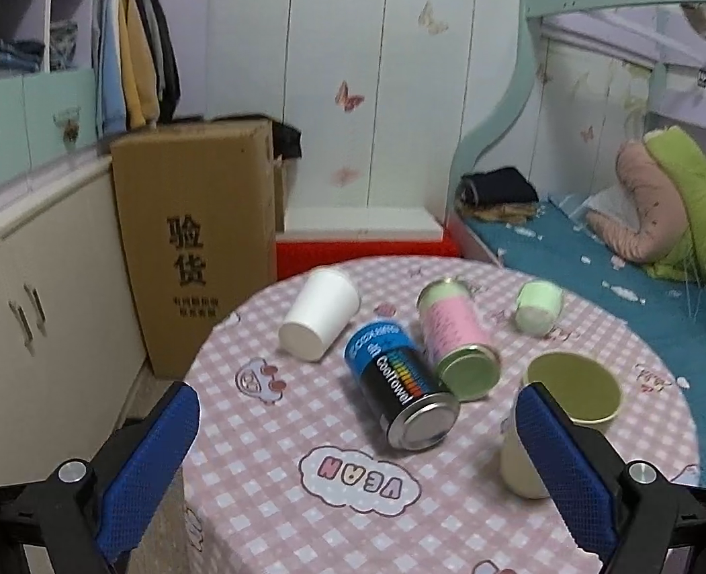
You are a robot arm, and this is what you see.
What distance separates pixel (659, 154) from the camera in m? Reply in plain English.
Looks like 1.27 m.
how far is it pixel (700, 339) to pixel (108, 65)
Use m. Reply in plain English.
approx 1.99 m
Of pixel (82, 406) and pixel (160, 98), which one is farther from the camera? Reply in plain English.
That's pixel (160, 98).
How far back from the lens is pixel (108, 65) in m? Reply in plain English.
The camera is 0.96 m from pixel (108, 65).
Depth reading at pixel (588, 138) in m? Reply in plain English.
It's 1.77 m away.
Say the depth of pixel (700, 339). Use m. Reply in plain English.
Pixel (700, 339) sits about 0.91 m away.
Taking depth into account, what's the distance between pixel (160, 98) and pixel (588, 138) in m? Reply in plain English.
About 1.99 m, straight-line.
